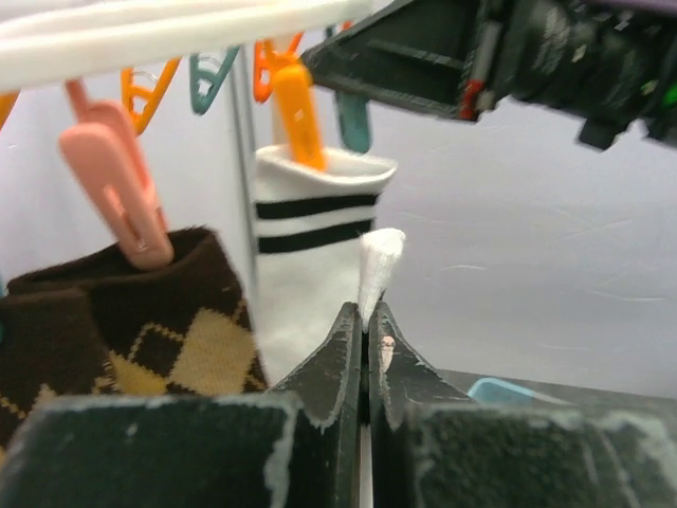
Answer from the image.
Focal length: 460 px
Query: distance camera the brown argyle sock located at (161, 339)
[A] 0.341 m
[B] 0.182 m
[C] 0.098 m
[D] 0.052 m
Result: [B] 0.182 m
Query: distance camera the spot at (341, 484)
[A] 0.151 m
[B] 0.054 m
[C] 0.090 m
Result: [B] 0.054 m
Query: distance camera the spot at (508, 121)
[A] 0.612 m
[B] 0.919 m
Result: [A] 0.612 m
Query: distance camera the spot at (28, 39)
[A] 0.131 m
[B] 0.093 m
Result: [A] 0.131 m
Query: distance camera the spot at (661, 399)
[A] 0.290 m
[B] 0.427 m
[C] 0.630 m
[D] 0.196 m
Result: [C] 0.630 m
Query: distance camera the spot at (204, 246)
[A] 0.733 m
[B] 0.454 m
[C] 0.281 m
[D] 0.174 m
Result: [D] 0.174 m
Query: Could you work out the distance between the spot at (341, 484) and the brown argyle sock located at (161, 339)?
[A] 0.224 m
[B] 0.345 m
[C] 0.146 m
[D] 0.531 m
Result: [C] 0.146 m
